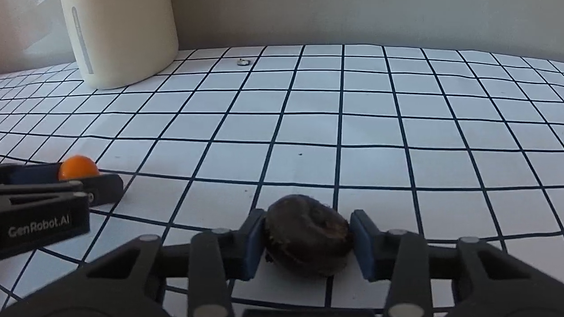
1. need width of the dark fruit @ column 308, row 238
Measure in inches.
approx. 1.4 inches
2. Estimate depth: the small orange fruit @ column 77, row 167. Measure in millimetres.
approx. 181 millimetres
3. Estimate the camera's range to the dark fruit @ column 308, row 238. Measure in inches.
approx. 4.7 inches
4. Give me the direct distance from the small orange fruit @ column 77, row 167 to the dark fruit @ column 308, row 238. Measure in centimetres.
approx. 16.6 centimetres
